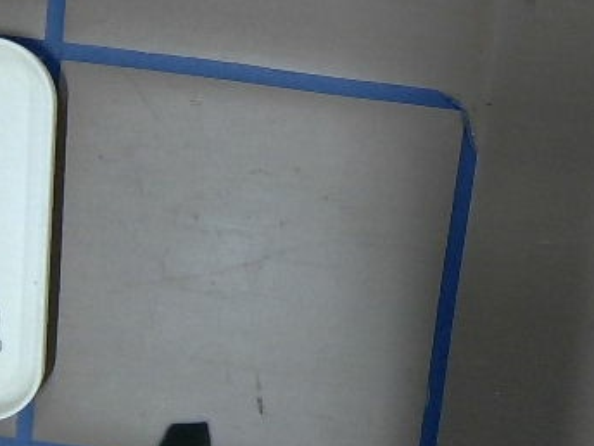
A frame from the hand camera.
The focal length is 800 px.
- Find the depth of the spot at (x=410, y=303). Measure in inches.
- About 18.6 in.
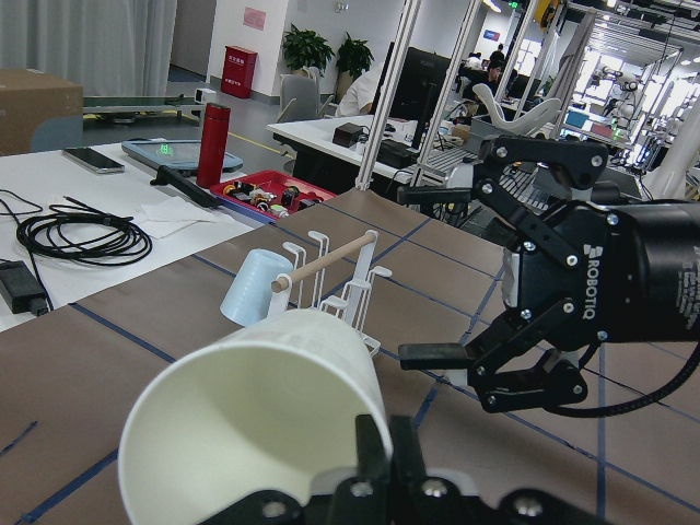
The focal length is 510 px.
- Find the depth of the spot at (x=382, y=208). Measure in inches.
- About 54.3 in.
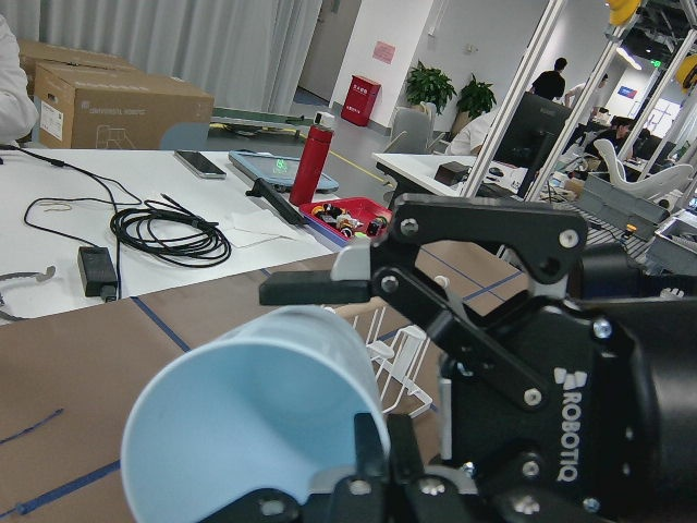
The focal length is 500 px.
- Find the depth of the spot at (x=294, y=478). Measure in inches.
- About 7.5 in.
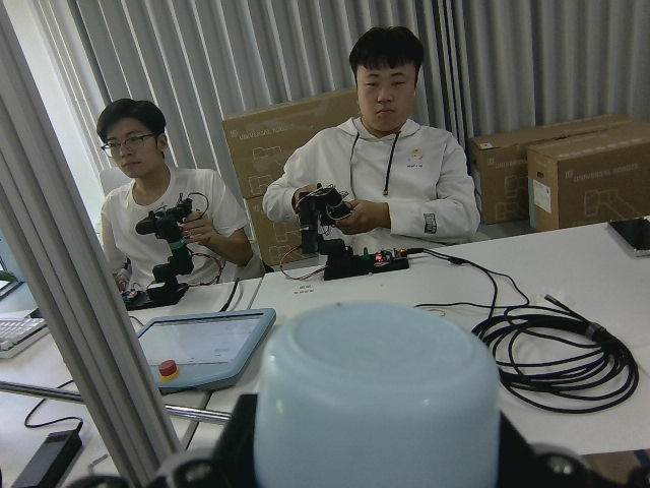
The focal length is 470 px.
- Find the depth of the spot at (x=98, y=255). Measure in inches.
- About 16.0 in.
